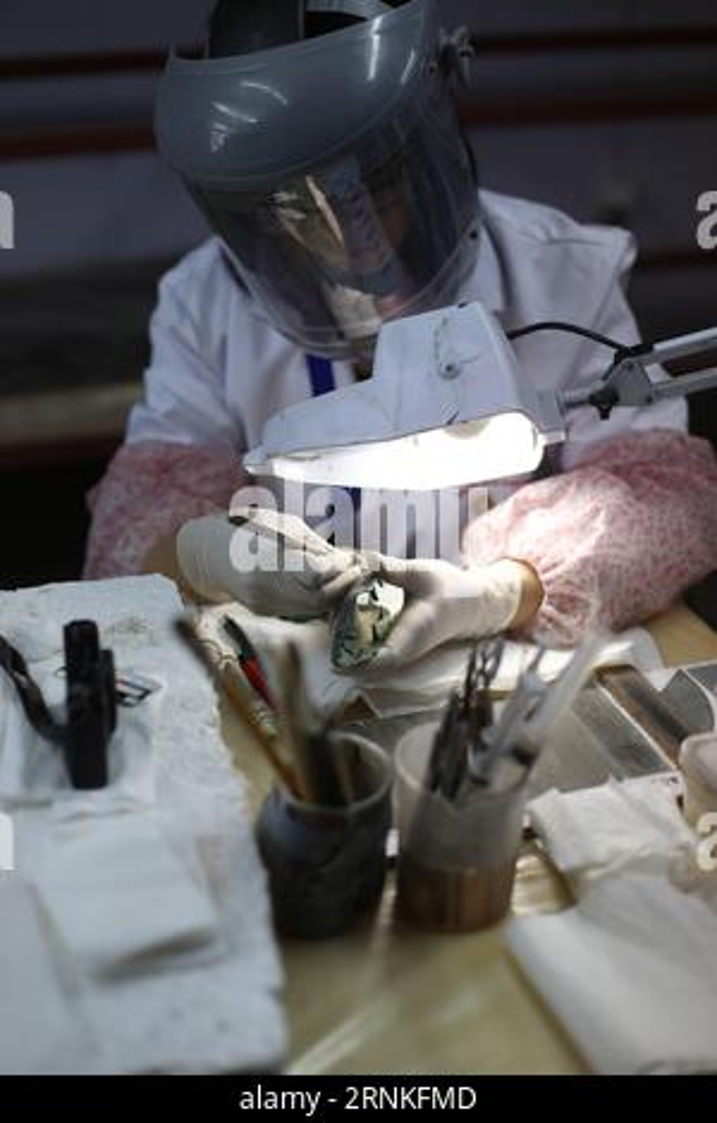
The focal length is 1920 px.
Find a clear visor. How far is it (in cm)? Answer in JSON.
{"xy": [359, 235], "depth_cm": 149.1}
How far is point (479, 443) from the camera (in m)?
1.320
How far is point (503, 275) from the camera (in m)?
1.769
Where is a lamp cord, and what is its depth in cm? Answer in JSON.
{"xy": [570, 330], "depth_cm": 138.6}
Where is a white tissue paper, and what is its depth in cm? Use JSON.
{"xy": [123, 894], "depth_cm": 111.9}
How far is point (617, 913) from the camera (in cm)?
118.7
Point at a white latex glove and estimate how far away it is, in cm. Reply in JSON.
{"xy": [264, 562], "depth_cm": 147.8}
